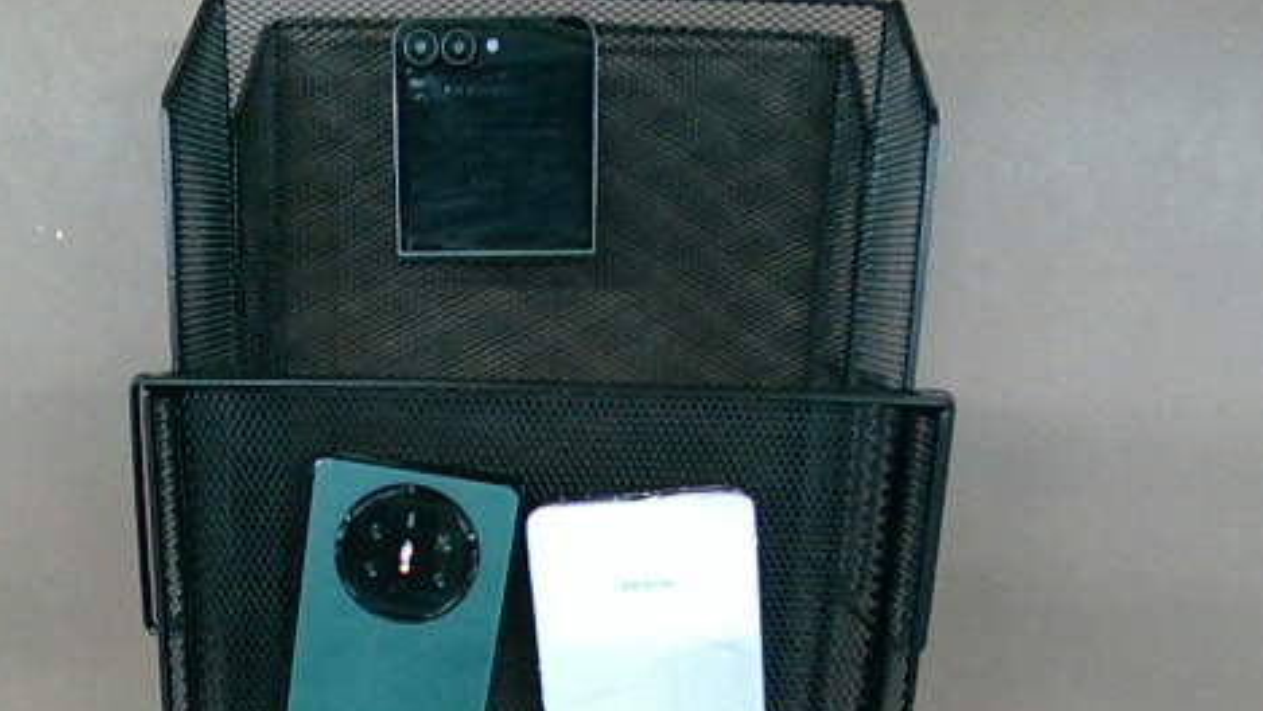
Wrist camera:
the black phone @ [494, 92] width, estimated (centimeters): 7
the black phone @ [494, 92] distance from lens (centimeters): 37
